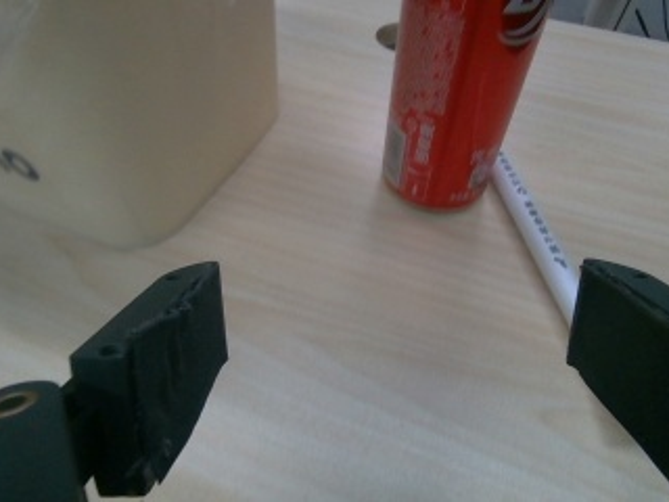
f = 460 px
[request] From the camera, how far is the stick at (x=538, y=237)?
[reply] 21.1 cm.
[request] From the camera, how far is the can at (x=452, y=95)?
[reply] 18.2 cm.
[request] From the camera, how far is the bin at (x=103, y=103)?
[reply] 15.9 cm.
